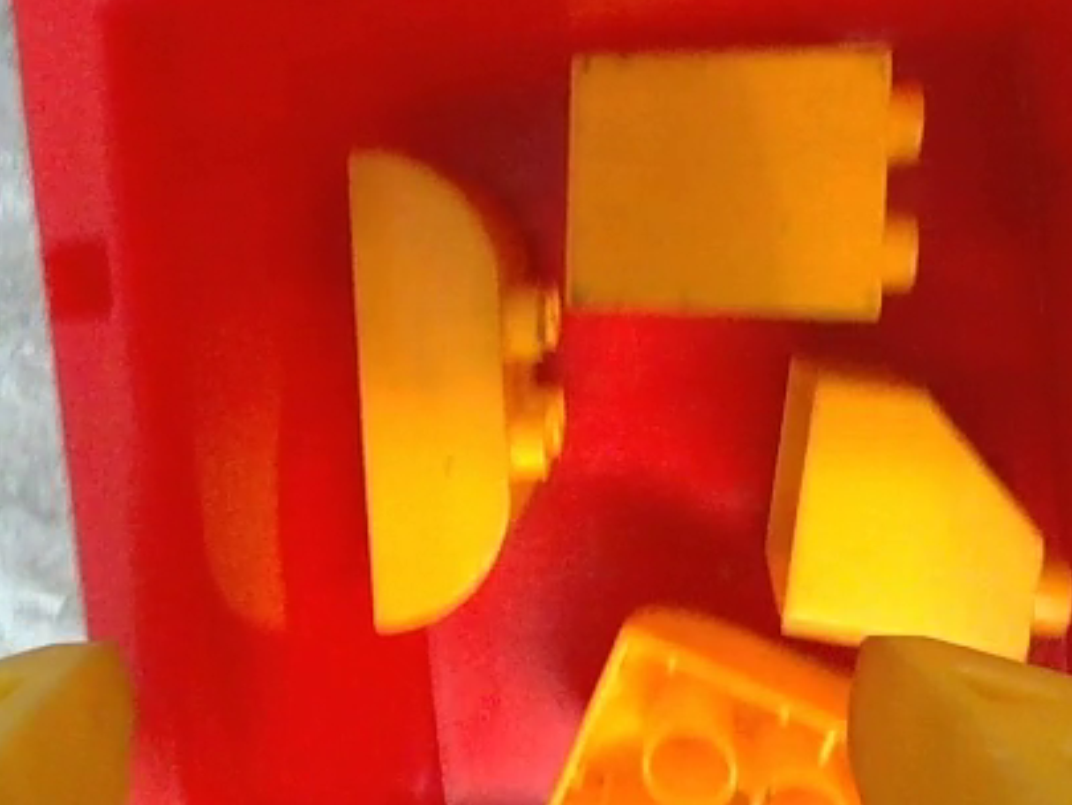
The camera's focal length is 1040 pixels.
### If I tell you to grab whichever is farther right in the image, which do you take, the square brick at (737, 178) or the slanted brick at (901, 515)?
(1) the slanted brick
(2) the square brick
(1)

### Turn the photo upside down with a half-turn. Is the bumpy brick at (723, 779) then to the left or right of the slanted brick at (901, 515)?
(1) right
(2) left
(1)

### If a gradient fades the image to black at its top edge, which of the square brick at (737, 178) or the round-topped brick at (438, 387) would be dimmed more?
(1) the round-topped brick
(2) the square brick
(2)

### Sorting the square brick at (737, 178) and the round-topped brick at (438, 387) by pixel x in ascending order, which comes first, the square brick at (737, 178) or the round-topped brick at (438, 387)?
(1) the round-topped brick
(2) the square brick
(1)

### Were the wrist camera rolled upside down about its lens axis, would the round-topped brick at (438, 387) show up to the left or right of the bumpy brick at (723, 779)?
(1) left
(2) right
(2)

